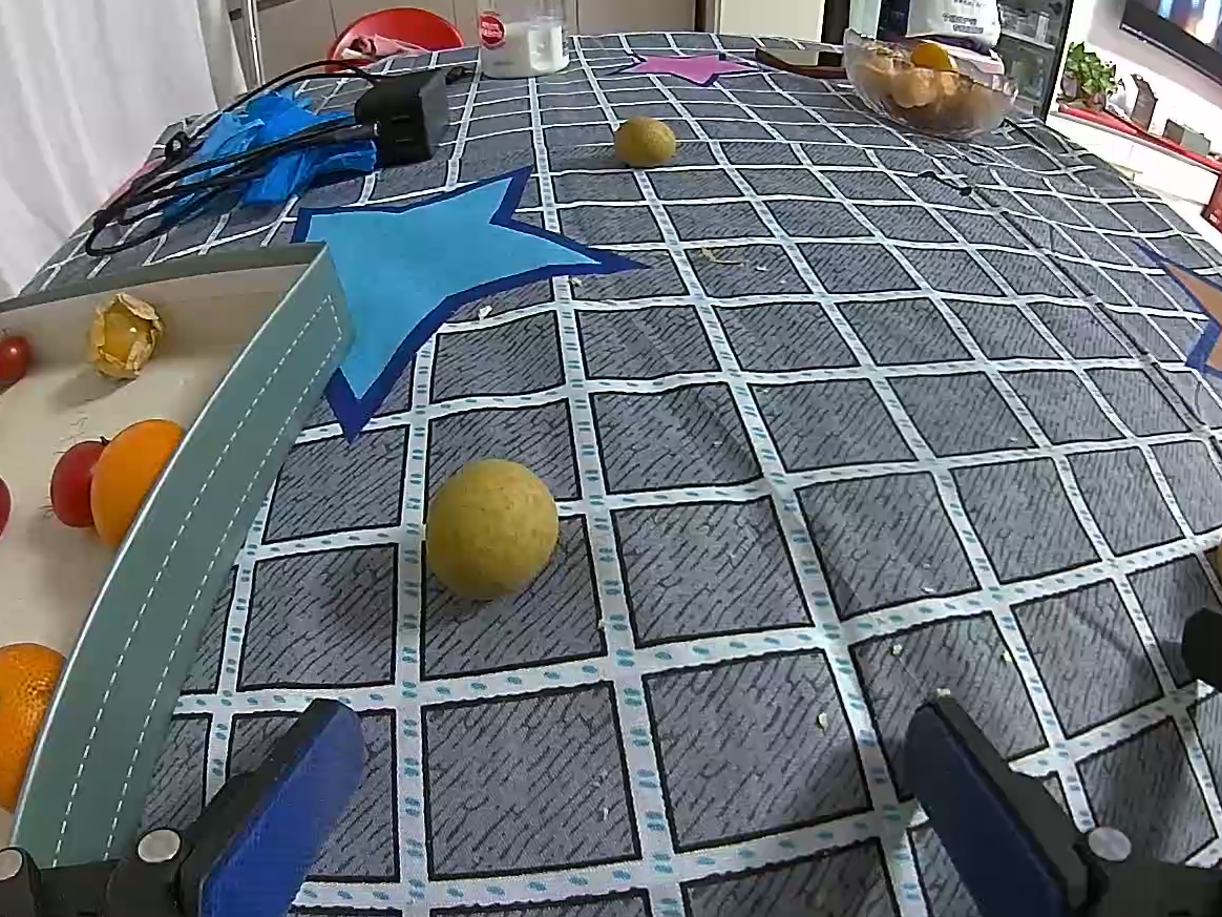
(1) In terms of the image's left and right, which way does the plastic bottle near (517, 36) go to reach the tray near (113, 705)?
Solution: left
(2) Is the round yellow-green fruit near (492, 529) narrow enough to grasp if the fingers open to 1 cm?
Solution: No
(3) Compared with the tray near (113, 705), is the round yellow-green fruit near (492, 529) on the right or the left in the picture?
Solution: right
(4) The plastic bottle is where the round yellow-green fruit near (492, 529) needs to go. Does it have to move closer to the camera or farther from the camera?
Solution: farther
(5) The tray near (113, 705) is the goal; which way does the plastic bottle move relative to the camera: farther or closer?
Solution: closer
